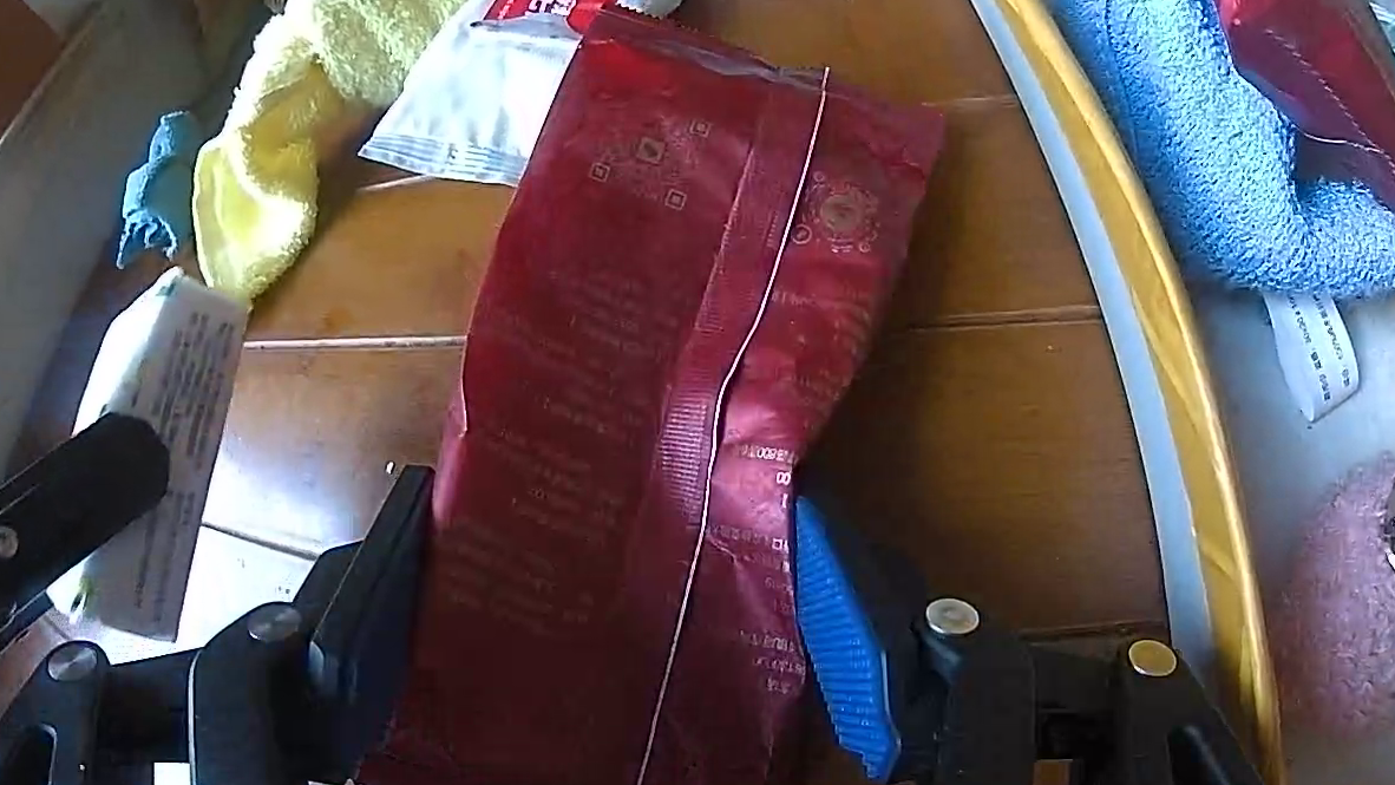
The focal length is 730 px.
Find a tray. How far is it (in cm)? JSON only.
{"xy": [1165, 305], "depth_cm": 8.0}
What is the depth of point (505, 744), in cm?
9.0
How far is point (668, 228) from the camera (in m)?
0.126
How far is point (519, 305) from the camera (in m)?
0.119
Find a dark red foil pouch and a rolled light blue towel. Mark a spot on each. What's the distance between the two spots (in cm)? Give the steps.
Dark red foil pouch: pixel (656, 374), depth ≈ 11.4 cm
Rolled light blue towel: pixel (1190, 93), depth ≈ 9.5 cm
Difference in the image plane ≈ 10.8 cm
Depth difference = 11.4 - 9.5 = 1.9 cm
Distance = sqrt(difference in the image plane^2 + depth difference^2) = sqrt(10.8^2 + 1.9^2) = 11.0 cm
